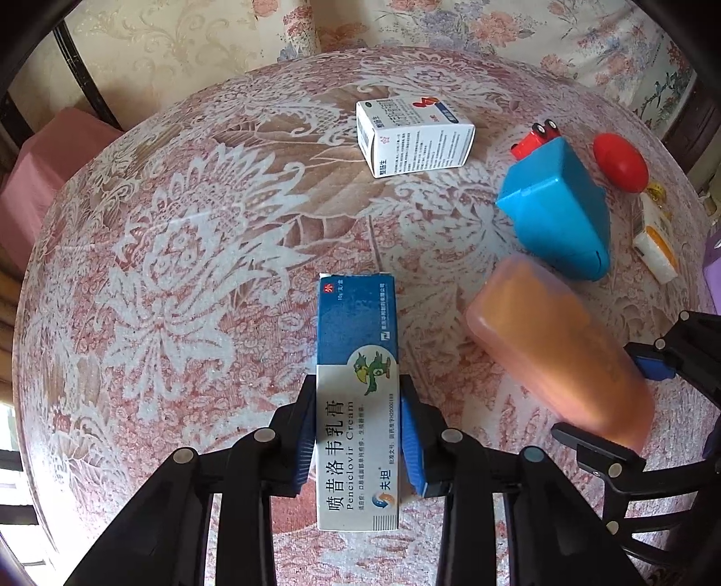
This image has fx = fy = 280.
Operator: Which lies at a shorter distance from the camera: the point at <547, 414> or the point at <199, 273>?
Robot: the point at <547, 414>
Operator: What's the distance between the point at <463, 225> and the point at <199, 273> in millimetres?
Robot: 162 mm
Operator: How far away from the viewer does the point at <131, 364> sit in millimetres?
Robot: 132 mm
Operator: The point at <508, 310> — depth in millimetres?
Robot: 100 mm
Operator: Give me the range from the camera to the point at <199, 110>. (Unit: millimetres)
Robot: 220 mm
Operator: Which is the more distant of the point at <341, 101> and the point at <463, 225>?
Robot: the point at <341, 101>
Operator: Now find how far the point at <547, 414> is from the point at <341, 101>. (Unit: millimetres)
Robot: 285 mm
